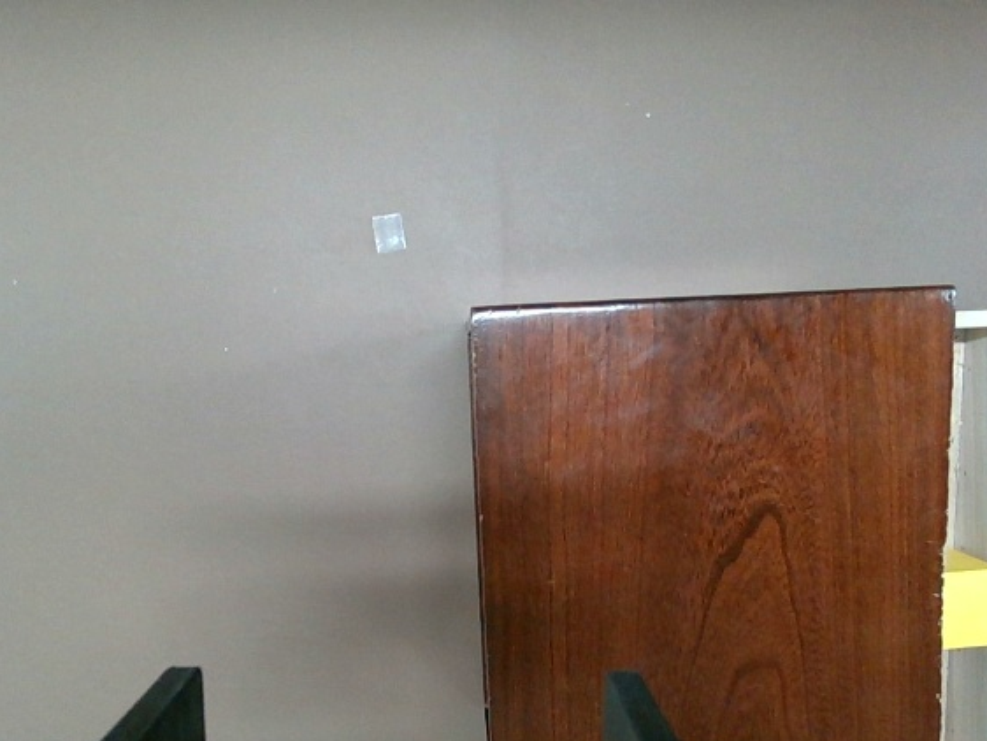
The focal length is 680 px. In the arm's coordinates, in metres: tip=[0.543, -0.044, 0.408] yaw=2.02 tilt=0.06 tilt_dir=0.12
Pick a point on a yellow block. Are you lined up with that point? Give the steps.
Yellow block: pixel (972, 580)
Where the gripper would land: (445, 433)
Offset right in the image ≈ 0.325 m
Offset up in the image ≈ -0.071 m
Image right, in the arm's axes = (cos(yaw), sin(yaw)) = (cos(2.02), sin(2.02)) = (-0.434, 0.901)
Image up, in the arm's axes = (-sin(yaw), cos(yaw)) = (-0.901, -0.434)
Move = offset right × image right + offset up × image up = 0.325 × (-0.434, 0.901) + (-0.071) × (-0.901, -0.434) = (-0.077, 0.324) m
New position = tip + move = (0.543, -0.044) + (-0.077, 0.324) = (0.466, 0.280) m
Distance to move = √((-0.077)² + 0.324²) = 0.333 m
Lined up (within 0.02 m)? 0.333 ≥ 0.02, so no
